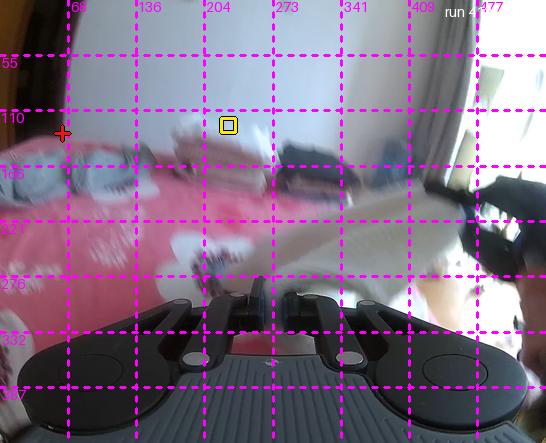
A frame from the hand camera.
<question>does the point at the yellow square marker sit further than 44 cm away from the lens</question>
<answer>Yes.</answer>
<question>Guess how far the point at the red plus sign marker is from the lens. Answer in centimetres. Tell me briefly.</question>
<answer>That's 139 cm.</answer>
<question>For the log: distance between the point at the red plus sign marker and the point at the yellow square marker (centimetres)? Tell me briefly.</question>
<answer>Roughly 161 cm.</answer>
